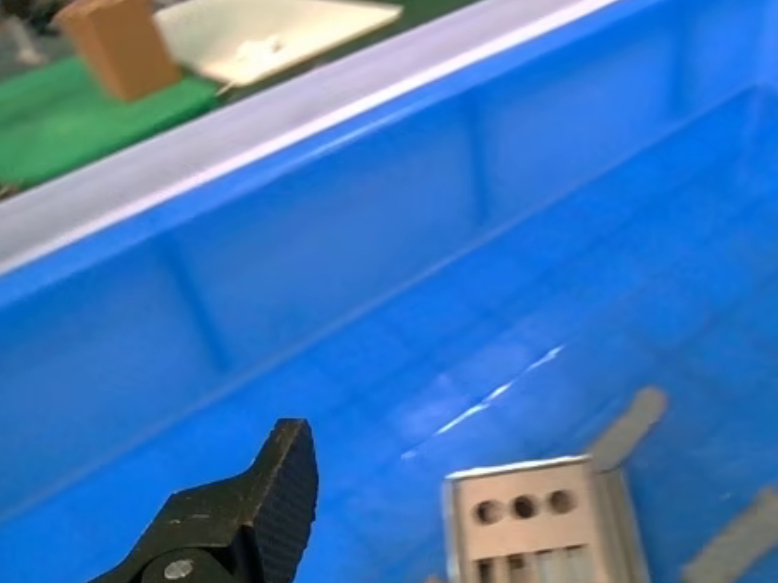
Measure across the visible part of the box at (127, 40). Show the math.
Physical span ≈ 14.8 cm
Opposite edges: (85, 64), (157, 24)
Span in pixels = √((157 − 85)² + (64 − 24)²) = 82 px
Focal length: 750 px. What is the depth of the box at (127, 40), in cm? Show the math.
Depth = focal length × physical span ÷ span in pixels = 750 × 14.8 ÷ 82 = 135.4 cm
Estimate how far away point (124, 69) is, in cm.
128.2
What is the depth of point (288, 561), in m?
0.132
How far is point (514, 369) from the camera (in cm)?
25.5
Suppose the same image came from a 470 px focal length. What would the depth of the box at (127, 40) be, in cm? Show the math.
Depth = focal length × physical span ÷ span in pixels = 470 × 14.8 ÷ 82 = 84.8 cm
